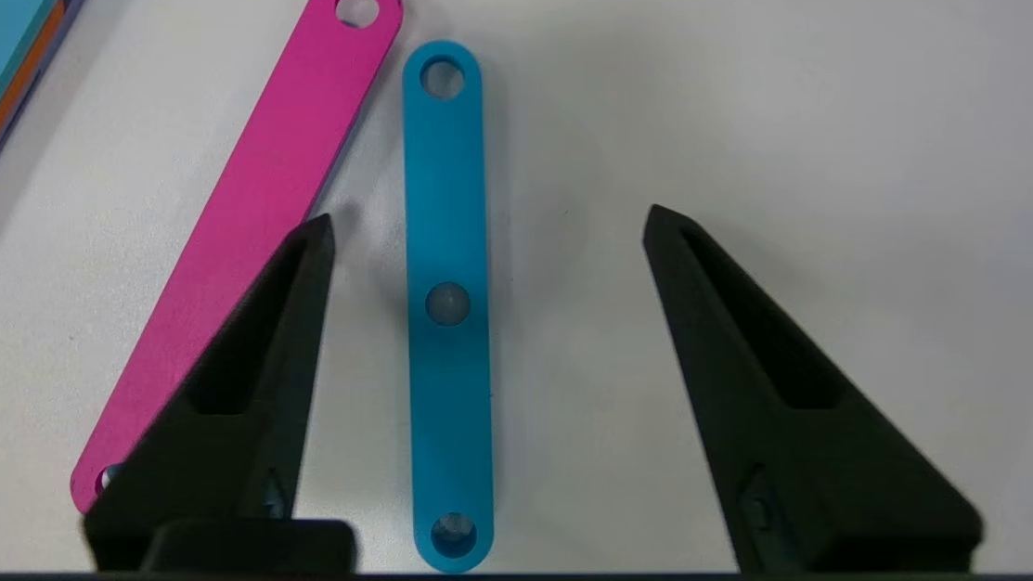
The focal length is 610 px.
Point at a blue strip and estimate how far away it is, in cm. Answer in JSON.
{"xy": [441, 122], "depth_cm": 13.5}
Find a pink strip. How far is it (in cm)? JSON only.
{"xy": [333, 55], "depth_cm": 12.9}
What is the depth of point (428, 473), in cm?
13.2
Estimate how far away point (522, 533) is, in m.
0.138
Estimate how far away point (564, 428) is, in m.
0.140
